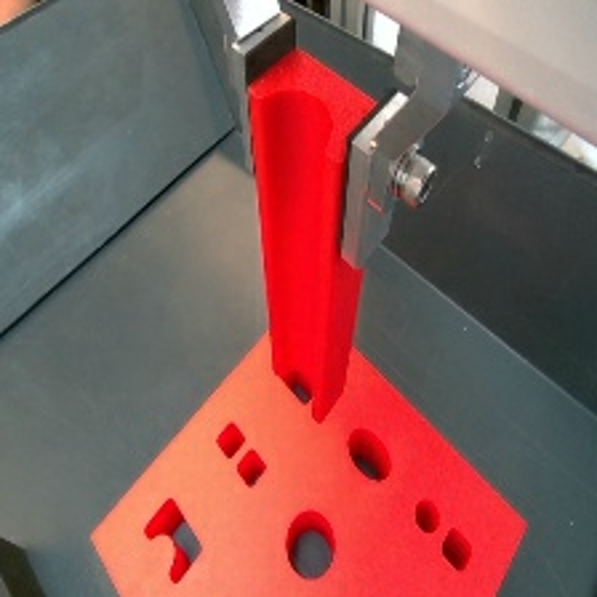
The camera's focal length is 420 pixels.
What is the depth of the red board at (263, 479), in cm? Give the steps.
Actual span ≈ 25.9 cm
Edge pixels: (139, 479), (481, 479)
Span in the image = 481 - 139 = 342 px
Depth = focal length · actual span / span in the image = 420 · 25.9 / 342 = 31.8 cm
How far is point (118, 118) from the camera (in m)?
0.506
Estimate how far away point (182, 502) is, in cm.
31.2
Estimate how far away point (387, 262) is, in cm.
46.6
